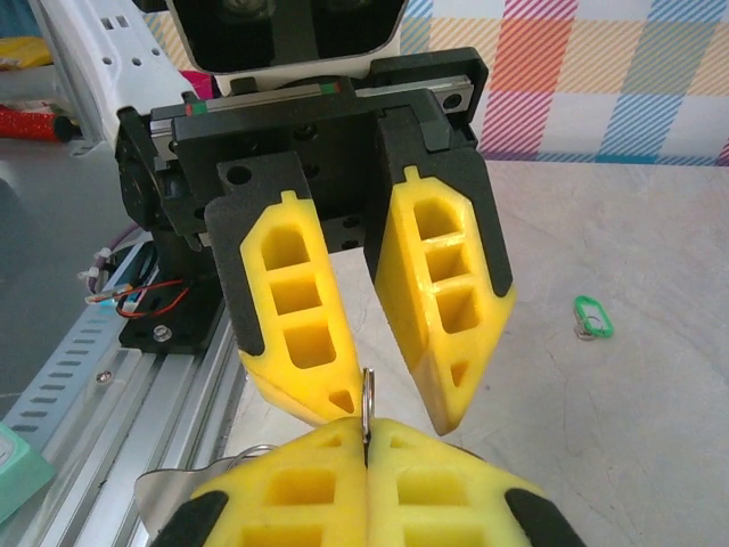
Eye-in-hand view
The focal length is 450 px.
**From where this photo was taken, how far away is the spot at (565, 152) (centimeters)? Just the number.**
65.6

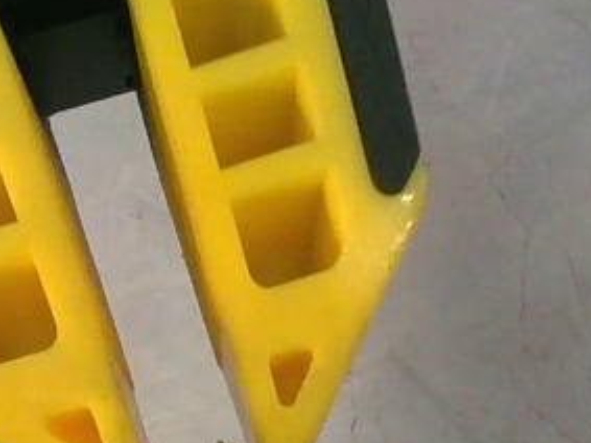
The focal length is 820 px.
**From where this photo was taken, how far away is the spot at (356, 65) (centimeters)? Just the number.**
9.0

